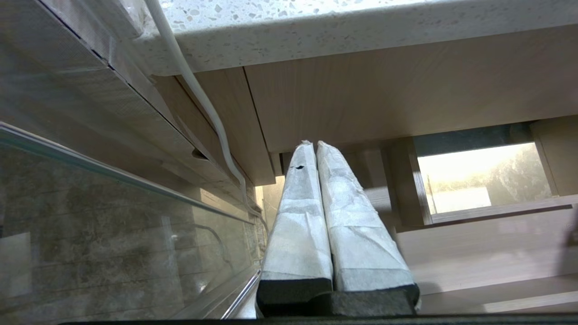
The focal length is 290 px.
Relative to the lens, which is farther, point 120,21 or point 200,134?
point 200,134

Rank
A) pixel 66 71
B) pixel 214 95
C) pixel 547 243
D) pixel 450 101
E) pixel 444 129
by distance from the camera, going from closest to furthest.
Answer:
pixel 66 71
pixel 214 95
pixel 450 101
pixel 444 129
pixel 547 243

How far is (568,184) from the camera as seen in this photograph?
2.206 feet

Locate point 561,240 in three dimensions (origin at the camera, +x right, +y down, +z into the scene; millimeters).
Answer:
(657, 165, 683)

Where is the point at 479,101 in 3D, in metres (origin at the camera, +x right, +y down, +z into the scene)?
(0.253, -0.089, 0.373)

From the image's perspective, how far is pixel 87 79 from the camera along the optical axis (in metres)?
0.160

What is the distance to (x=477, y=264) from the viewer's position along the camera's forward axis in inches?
26.47

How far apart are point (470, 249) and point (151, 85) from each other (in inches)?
29.72

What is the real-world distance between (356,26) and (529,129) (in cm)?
82.9

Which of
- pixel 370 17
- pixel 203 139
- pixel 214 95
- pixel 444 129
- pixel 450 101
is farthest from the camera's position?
pixel 444 129

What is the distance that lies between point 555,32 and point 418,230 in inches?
21.01

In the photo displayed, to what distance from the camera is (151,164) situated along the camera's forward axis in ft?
0.877

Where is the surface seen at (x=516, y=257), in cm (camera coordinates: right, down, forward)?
(54.4, 20.3, 67.5)

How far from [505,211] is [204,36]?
2.179 ft

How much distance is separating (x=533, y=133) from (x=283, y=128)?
74.3 centimetres

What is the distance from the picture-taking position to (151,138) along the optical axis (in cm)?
25.0

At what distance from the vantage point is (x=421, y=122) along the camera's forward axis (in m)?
0.431

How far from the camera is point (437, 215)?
1.913 ft

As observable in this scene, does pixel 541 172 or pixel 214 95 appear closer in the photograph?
pixel 214 95

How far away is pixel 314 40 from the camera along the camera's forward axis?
18.7 cm

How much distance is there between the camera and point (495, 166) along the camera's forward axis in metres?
0.740

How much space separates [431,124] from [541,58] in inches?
7.03

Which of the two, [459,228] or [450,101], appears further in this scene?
[459,228]
